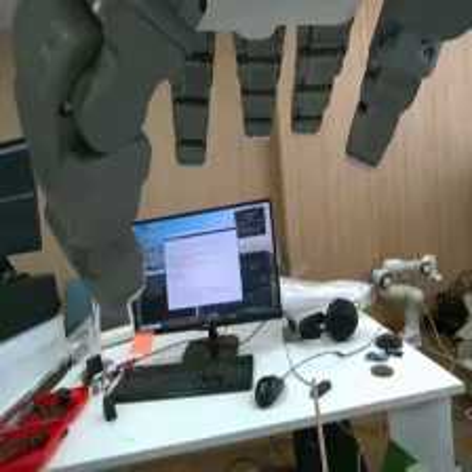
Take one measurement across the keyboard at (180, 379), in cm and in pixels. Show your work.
Physical size: about 41.9 cm
Opposite edges: (116, 386), (252, 373)
Size in pixels = sqrt((252 - 116)^2 + (386 - 373)^2) = 137 px
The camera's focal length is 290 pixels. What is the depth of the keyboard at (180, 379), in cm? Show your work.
Distance = focal length * physical size / size in pixels = 290 * 41.9 / 137 = 88.7 cm
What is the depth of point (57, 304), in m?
1.190
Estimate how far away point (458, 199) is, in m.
2.730
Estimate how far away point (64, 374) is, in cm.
113.0
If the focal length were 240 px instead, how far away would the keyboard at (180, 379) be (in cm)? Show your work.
Distance = focal length * physical size / size in pixels = 240 * 41.9 / 137 = 73.4 cm
